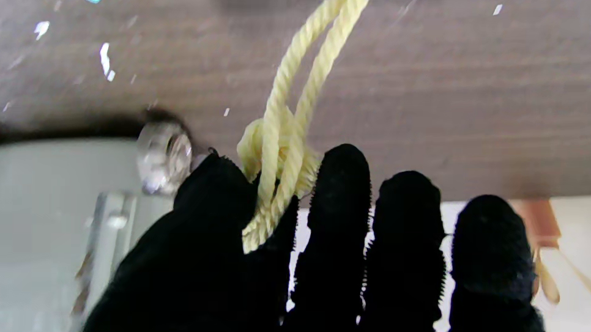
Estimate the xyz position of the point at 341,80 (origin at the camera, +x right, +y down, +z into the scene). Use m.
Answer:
(0.030, -0.055, 0.215)

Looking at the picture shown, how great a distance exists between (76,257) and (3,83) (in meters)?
0.119

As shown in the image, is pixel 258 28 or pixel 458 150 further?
pixel 458 150

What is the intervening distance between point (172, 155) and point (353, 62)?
134 millimetres

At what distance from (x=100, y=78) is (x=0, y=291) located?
0.474 feet

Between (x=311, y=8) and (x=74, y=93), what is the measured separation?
6.63 inches

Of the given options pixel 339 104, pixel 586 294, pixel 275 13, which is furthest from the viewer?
pixel 586 294

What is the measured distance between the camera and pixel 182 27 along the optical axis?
17.8 centimetres

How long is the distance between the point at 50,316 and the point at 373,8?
0.253 m

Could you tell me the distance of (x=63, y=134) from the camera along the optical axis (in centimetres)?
27.2

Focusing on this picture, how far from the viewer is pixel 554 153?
296mm

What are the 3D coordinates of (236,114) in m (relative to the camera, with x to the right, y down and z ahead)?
(-0.043, -0.037, 0.249)

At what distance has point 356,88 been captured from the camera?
222mm

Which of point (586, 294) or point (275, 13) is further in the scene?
point (586, 294)

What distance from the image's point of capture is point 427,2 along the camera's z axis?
0.163m

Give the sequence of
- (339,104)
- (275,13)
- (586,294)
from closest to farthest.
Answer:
(275,13), (339,104), (586,294)

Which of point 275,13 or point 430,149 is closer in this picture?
point 275,13

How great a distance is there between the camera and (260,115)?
0.249m

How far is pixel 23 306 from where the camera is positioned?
0.206 meters

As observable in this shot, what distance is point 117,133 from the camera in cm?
27.2

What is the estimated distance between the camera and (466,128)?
262mm

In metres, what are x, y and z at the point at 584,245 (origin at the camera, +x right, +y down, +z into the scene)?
(0.326, 0.089, 0.353)

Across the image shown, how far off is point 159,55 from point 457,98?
193mm
